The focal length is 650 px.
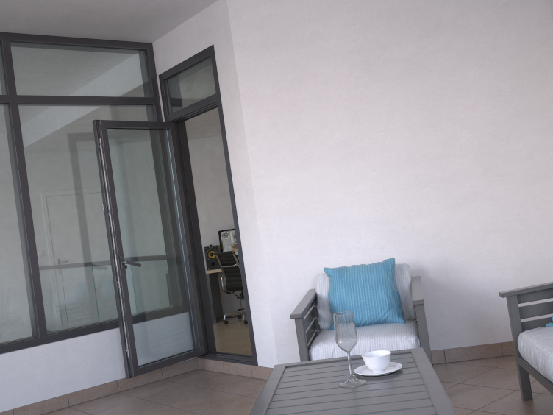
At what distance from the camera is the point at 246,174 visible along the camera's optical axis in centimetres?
488

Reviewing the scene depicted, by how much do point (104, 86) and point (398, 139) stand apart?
252 centimetres

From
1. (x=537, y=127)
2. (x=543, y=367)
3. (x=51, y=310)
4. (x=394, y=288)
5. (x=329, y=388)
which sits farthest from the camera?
(x=51, y=310)

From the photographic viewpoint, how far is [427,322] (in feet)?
15.3

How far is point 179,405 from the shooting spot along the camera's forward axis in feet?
15.0

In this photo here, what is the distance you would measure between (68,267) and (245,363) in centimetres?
159

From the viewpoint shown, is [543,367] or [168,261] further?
[168,261]

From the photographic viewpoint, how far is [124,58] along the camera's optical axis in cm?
564

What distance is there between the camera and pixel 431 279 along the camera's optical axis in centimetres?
467

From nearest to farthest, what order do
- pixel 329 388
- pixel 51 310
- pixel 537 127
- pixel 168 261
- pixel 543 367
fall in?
pixel 329 388 < pixel 543 367 < pixel 537 127 < pixel 51 310 < pixel 168 261

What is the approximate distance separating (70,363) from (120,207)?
1.25 metres

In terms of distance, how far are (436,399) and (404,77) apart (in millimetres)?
2972

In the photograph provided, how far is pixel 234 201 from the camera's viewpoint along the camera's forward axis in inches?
198

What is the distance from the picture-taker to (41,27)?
502cm

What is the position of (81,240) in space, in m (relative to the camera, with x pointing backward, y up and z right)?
(-5.24, -0.26, -1.56)

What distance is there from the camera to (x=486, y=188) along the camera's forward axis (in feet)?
15.2

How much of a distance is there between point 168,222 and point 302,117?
5.04 ft

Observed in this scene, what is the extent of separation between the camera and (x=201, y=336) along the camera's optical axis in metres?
5.56

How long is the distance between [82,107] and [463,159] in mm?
3052

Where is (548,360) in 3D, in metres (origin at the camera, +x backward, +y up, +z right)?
(-2.97, -0.70, 1.24)

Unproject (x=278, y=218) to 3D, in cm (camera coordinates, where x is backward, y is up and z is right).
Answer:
(-480, -8, 1)

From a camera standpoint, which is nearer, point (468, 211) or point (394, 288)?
point (394, 288)

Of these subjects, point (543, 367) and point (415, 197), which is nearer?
point (543, 367)
